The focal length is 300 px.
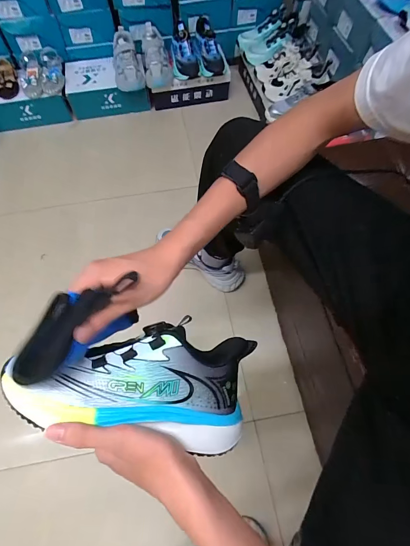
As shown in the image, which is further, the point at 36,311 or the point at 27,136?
the point at 27,136

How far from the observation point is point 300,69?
1.043 m

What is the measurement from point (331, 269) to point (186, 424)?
1.059 ft

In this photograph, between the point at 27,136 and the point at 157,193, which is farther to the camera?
the point at 27,136

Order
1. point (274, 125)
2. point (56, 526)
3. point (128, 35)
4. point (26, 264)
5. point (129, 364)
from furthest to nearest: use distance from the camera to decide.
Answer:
point (128, 35)
point (26, 264)
point (56, 526)
point (274, 125)
point (129, 364)

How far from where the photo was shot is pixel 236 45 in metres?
1.232

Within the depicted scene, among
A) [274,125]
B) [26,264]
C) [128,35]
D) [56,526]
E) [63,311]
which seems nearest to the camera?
[63,311]

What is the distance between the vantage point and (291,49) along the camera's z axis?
3.570 ft

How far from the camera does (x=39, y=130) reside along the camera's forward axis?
1.291 meters

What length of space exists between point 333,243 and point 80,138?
131.6 centimetres

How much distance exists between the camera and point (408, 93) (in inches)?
10.81

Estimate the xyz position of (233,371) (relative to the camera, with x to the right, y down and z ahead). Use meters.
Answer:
(0.031, 0.114, 0.351)

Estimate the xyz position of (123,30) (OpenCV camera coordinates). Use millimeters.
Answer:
(-320, -948, 1169)

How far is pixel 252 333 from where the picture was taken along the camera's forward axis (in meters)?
0.895

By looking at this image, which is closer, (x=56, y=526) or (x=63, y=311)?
(x=63, y=311)

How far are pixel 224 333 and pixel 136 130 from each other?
104.3cm

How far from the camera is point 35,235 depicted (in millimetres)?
988

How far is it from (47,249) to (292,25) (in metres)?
1.185

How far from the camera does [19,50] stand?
4.044 ft

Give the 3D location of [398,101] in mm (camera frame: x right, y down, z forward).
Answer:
(175, -156, 282)

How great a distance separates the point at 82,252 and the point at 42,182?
614mm

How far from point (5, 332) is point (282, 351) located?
2.814ft

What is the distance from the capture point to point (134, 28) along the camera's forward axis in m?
1.189
